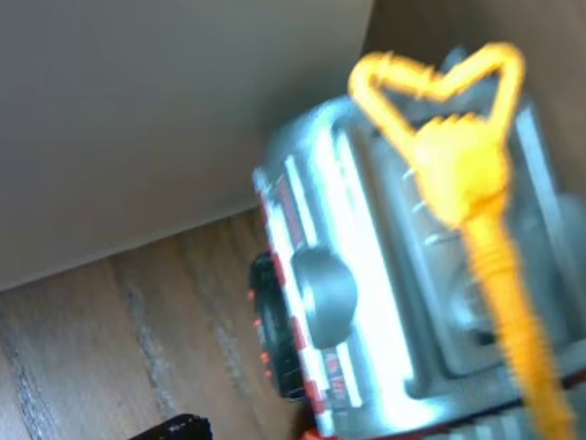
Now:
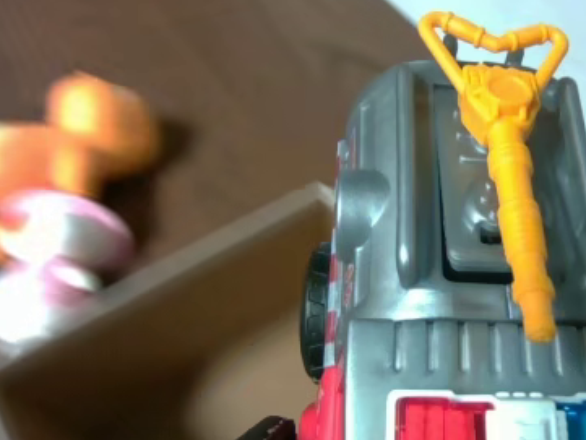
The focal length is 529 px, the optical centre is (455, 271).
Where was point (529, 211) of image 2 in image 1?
moved
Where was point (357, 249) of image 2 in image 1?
moved
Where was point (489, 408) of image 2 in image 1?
moved
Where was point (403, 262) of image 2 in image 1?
moved
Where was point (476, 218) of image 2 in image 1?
moved
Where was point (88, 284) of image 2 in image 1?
out of view
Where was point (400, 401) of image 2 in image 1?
moved
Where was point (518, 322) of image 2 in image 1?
moved
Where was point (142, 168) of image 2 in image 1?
out of view
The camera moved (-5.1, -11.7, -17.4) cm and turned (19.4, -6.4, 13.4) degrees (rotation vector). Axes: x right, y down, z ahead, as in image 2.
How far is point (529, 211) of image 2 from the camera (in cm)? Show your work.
Match in image 1: it moved, so can't triangulate
Depth ≈ 6.6 cm
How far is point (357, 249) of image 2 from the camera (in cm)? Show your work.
Match in image 1: it moved, so can't triangulate
Depth ≈ 7.2 cm
